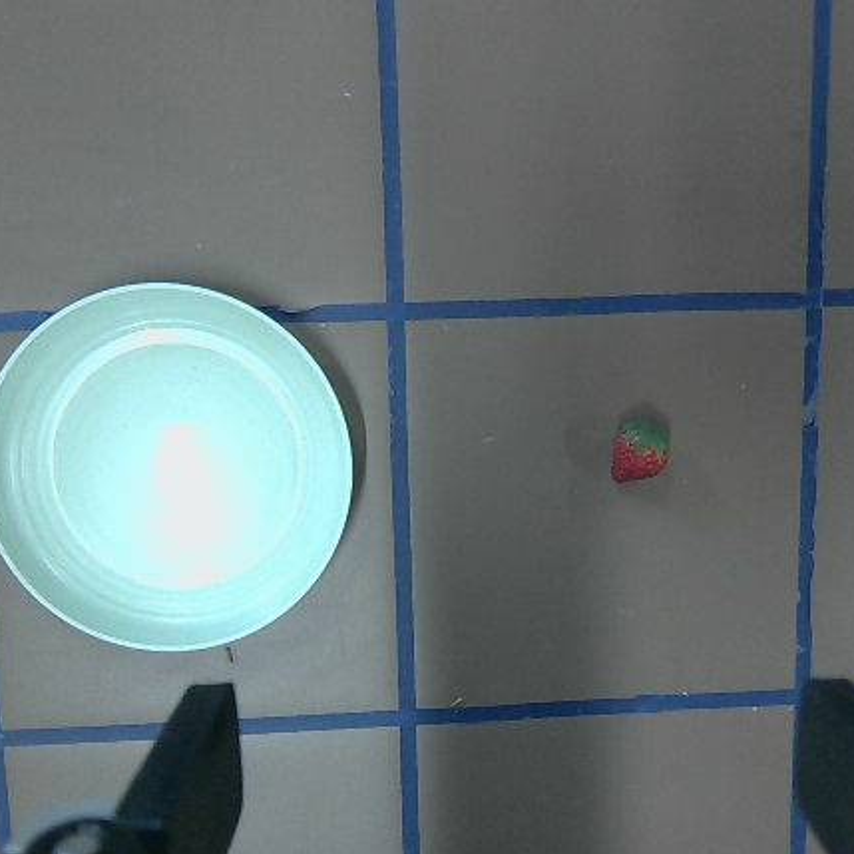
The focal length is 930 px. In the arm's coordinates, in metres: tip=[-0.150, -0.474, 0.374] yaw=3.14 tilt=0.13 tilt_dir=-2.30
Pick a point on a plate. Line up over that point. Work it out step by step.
Plate: pixel (162, 452)
Spot straight below the gripper: (430, 470)
Offset right in the image ~ -0.147 m
Offset up in the image ~ 0.014 m
Image right, in the arm's axes = (cos(yaw), sin(yaw)) = (cos(3.14), sin(3.14)) = (-1.000, 0.002)
Image up, in the arm's axes = (-sin(yaw), cos(yaw)) = (-0.002, -1.000)
Move = offset right * image right + offset up * image up = -0.147 * (-1.000, 0.002) + 0.014 * (-0.002, -1.000) = (0.147, -0.014) m
Goal = tip + move = (-0.150, -0.474) + (0.147, -0.014) = (-0.003, -0.488) m
Distance to move = sqrt(0.147**2 + (-0.014)**2) = 0.148 m
Lined up already (within 0.02 m)? 0.148 >= 0.02, so no
